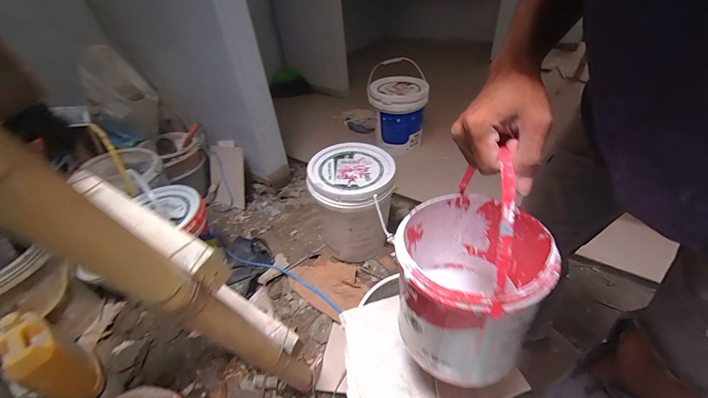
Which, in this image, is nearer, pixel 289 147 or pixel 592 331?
pixel 592 331

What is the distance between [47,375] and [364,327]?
1.02 metres

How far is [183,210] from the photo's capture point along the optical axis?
105.2 cm

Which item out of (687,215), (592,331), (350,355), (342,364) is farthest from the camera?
(592,331)

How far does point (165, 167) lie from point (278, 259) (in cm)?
70.2

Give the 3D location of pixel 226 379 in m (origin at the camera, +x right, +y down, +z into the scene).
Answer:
(-0.395, 0.556, 0.940)

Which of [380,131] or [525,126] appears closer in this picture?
[525,126]

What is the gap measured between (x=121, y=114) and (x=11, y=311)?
2.746ft

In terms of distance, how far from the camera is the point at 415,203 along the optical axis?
1.41 meters

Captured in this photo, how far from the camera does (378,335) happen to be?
0.61m

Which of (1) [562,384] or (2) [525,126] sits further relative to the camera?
(1) [562,384]

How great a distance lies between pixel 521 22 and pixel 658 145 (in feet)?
0.60

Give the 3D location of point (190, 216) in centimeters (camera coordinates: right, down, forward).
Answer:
(-54.3, 5.8, 101.2)

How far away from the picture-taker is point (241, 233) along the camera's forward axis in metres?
1.38

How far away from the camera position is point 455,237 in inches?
19.47

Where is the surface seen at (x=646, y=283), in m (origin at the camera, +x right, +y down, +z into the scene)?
(0.980, 0.284, 1.020)

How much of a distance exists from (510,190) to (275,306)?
1.02 m

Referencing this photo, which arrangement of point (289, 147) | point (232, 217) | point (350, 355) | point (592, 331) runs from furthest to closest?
1. point (289, 147)
2. point (232, 217)
3. point (592, 331)
4. point (350, 355)

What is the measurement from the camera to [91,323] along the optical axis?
1081mm

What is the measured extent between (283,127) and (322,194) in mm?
1019

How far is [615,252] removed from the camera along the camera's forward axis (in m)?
1.09

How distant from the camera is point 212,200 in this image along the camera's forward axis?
1.61m

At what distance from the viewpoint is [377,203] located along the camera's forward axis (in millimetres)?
971
